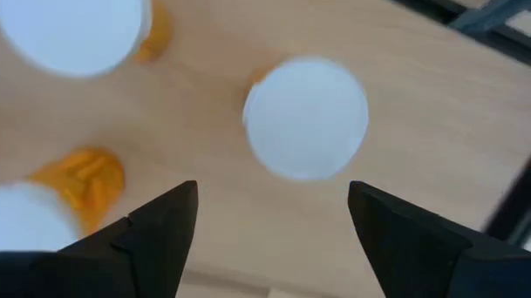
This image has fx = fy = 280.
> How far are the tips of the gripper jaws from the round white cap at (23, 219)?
10.1 cm
